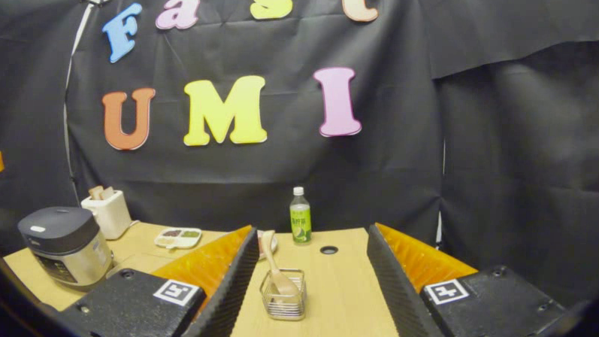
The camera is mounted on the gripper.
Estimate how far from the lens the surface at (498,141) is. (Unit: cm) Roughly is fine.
61 cm
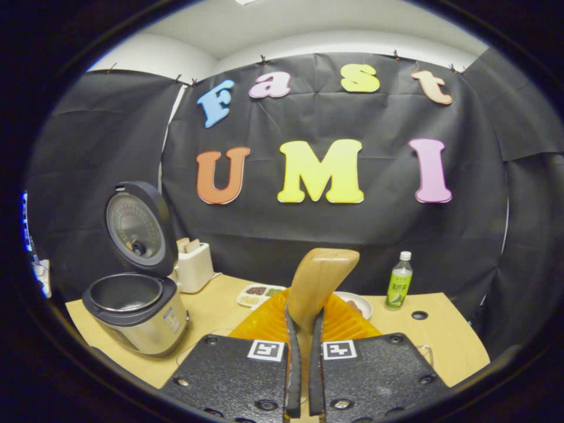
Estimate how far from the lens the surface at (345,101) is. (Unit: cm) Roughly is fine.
72 cm
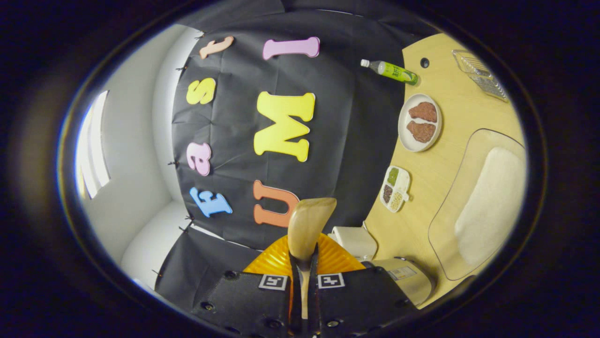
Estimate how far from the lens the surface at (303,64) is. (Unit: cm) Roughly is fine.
55 cm
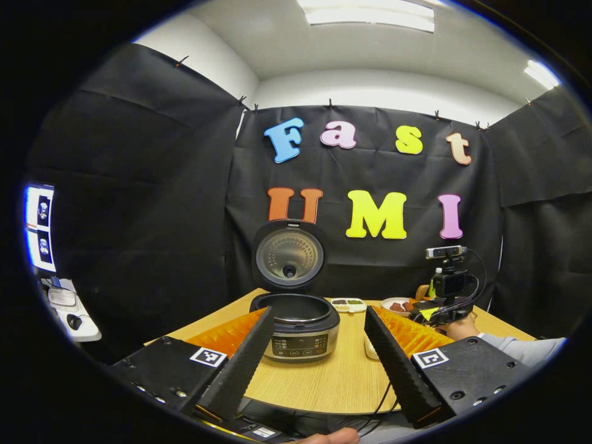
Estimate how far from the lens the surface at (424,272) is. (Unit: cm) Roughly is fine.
93 cm
